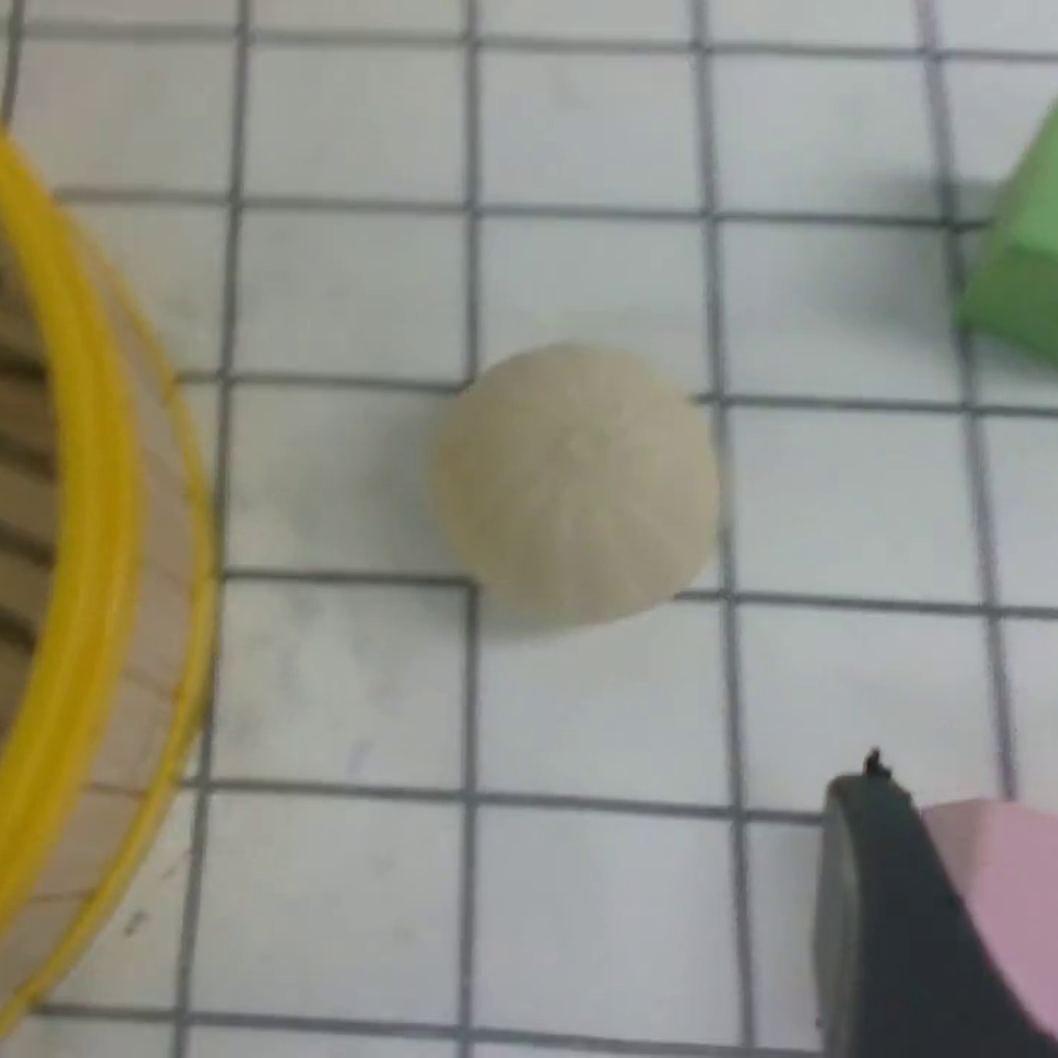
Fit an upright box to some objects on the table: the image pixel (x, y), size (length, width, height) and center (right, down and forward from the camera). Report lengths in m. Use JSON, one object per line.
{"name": "beige dumpling", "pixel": [578, 484], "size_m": [0.049, 0.044, 0.040], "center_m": [0.009, -0.005, 0.239]}

